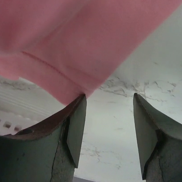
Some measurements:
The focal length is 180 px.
**Question:** Give me the fingertip distance to the pink hem at pixel 77,22.
(A) 3.0 cm (B) 4.5 cm (C) 6.7 cm
**Answer:** C

